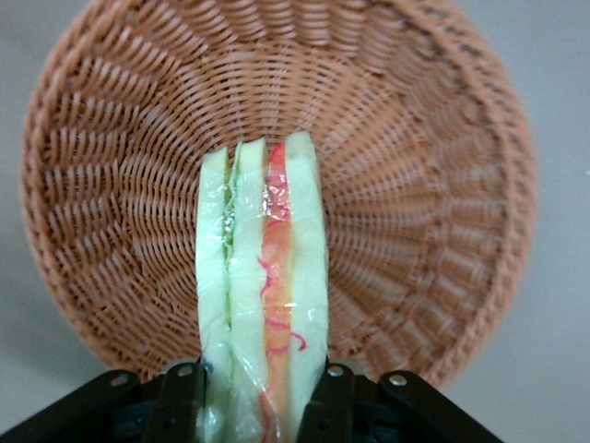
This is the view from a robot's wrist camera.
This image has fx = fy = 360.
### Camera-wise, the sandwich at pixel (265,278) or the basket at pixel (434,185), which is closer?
The sandwich

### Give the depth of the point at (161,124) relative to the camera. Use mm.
Roughly 230mm

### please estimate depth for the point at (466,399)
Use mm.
Roughly 294mm

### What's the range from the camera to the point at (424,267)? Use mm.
Roughly 244mm

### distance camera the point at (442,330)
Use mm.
Roughly 227mm

